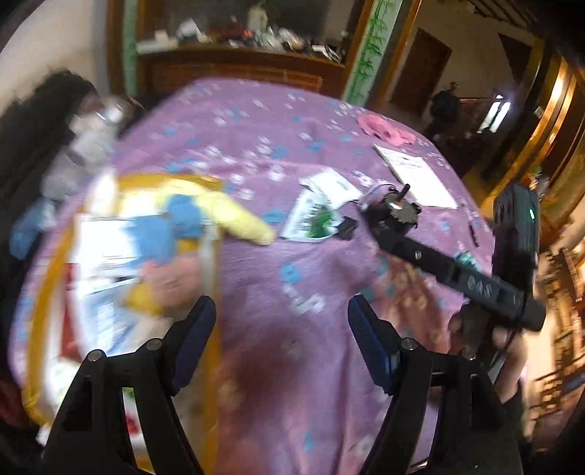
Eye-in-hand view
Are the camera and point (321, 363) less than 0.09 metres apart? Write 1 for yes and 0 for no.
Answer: 0
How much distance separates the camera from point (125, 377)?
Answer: Maybe 0.06 metres.
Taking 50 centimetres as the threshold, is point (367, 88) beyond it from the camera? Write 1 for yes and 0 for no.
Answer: 1
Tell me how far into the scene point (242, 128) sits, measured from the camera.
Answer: 0.40 metres.
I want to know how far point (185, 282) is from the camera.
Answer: The depth is 0.17 metres.
